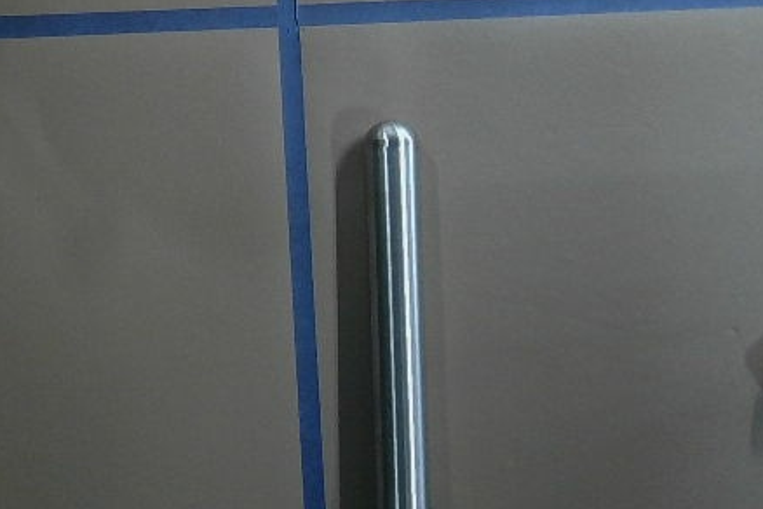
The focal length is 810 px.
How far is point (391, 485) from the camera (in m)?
0.356
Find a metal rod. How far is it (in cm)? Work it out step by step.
Pixel: (394, 225)
Edge pixels: (374, 322), (421, 321)
Size in pixels = √((421 − 374)² + (322 − 321)²) = 47 px
Physical size ≈ 2.1 cm
Distance from the camera = focal length × physical size ÷ size in pixels = 810 × 2.1 ÷ 47 = 36.2 cm
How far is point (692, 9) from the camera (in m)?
0.380
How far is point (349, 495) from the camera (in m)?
0.370
